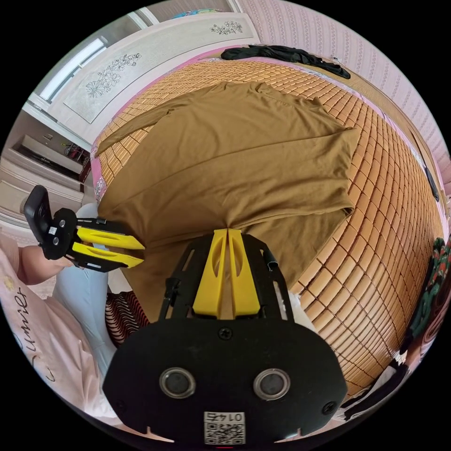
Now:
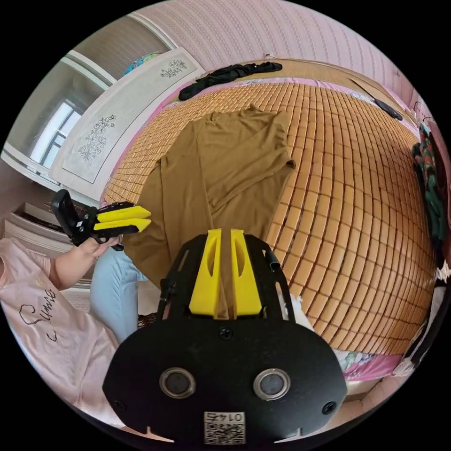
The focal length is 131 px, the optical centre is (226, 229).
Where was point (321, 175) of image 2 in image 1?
[368, 240]
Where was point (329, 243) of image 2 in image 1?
[337, 320]
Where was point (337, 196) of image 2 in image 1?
[369, 273]
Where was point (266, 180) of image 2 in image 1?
[311, 218]
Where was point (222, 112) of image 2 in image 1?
[273, 88]
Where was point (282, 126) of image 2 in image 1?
[350, 148]
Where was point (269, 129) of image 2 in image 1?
[334, 143]
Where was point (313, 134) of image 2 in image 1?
[375, 178]
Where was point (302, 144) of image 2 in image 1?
[361, 184]
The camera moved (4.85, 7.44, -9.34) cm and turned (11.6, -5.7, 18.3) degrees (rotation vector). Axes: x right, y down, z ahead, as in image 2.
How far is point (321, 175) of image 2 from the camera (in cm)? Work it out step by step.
Same point in image 1: (368, 240)
Lens distortion: too large to triangulate
Estimated depth ≈ 20.7 cm
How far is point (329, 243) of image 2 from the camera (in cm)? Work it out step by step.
Same point in image 1: (337, 320)
Lens distortion: too large to triangulate
Estimated depth ≈ 17.6 cm
